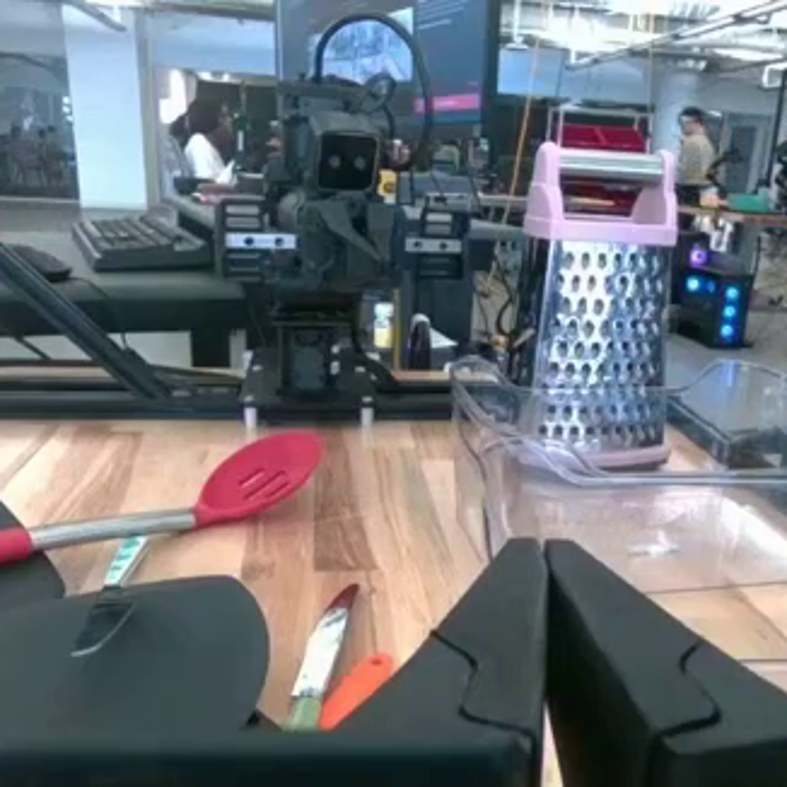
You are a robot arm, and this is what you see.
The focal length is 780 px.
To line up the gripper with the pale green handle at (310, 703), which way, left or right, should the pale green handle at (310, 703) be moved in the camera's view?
right
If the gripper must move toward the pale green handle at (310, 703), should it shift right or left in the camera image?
left
